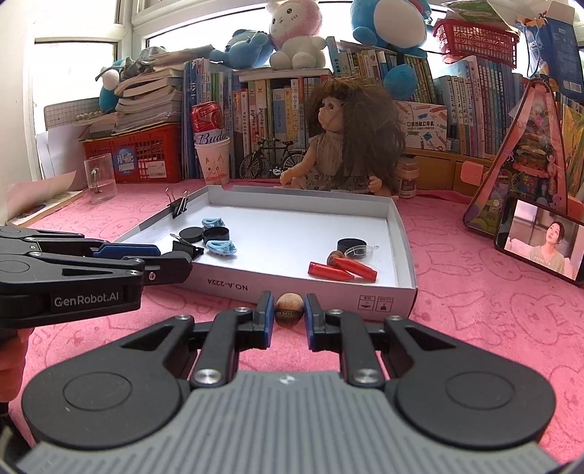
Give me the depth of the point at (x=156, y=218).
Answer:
It's roughly 32.4 cm from the lens.
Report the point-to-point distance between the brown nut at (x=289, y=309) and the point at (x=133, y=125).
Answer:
Close to 67.8 cm.
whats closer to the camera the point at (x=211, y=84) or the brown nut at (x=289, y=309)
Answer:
The brown nut at (x=289, y=309) is nearer the lens.
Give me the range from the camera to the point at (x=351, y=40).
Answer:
Its depth is about 48.4 cm.
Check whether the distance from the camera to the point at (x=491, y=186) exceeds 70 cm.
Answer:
No.
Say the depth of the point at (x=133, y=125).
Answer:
Roughly 57.0 cm from the viewpoint.
